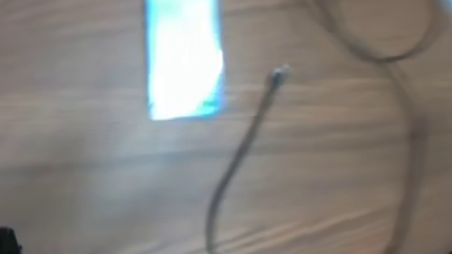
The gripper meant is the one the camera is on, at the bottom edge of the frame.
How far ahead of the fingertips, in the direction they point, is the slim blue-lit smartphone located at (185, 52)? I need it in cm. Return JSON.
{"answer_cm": 37.2}
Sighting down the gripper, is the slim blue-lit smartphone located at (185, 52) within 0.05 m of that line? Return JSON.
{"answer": false}
